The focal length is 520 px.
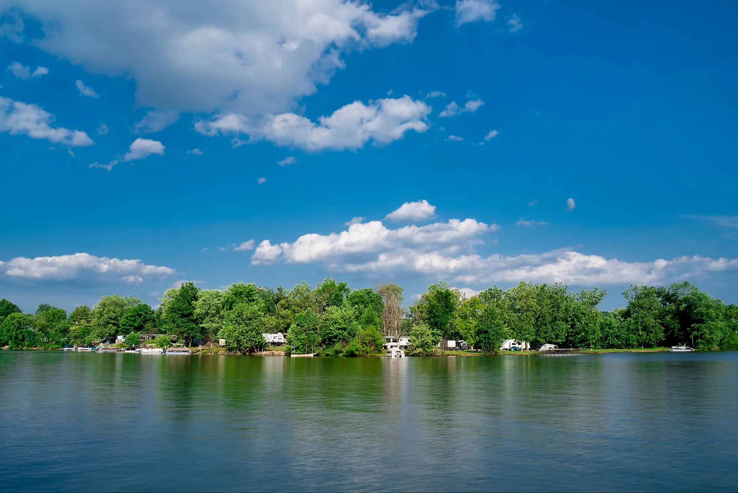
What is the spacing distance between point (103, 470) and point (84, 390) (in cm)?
3496

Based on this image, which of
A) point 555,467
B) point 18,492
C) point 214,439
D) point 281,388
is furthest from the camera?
point 281,388

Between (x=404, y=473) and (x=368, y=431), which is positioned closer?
(x=404, y=473)

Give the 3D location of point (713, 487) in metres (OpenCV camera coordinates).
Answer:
(13.78, 9.65, 20.88)

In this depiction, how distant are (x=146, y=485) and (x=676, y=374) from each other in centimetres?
7726

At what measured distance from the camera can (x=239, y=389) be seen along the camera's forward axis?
53.6 meters

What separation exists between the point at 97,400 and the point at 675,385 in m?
59.4

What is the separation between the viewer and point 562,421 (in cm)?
3494

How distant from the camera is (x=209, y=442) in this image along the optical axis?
92.0 ft

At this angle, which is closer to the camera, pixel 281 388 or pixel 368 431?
pixel 368 431

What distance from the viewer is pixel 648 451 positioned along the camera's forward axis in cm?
2670

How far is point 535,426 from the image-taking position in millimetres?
33125

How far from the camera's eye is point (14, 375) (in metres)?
71.8

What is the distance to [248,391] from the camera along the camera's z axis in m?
51.7

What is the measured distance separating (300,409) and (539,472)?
21413 mm

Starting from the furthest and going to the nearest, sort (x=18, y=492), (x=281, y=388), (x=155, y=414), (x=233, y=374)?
(x=233, y=374) → (x=281, y=388) → (x=155, y=414) → (x=18, y=492)

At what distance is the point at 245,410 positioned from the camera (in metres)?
39.2

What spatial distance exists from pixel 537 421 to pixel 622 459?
33.3 feet

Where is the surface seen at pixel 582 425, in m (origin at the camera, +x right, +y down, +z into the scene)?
(13.76, 11.52, 33.53)

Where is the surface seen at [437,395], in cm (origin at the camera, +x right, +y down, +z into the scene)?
(652, 1416, 4956)

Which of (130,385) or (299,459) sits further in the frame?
(130,385)

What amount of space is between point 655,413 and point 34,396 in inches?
2063

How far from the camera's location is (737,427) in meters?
33.1
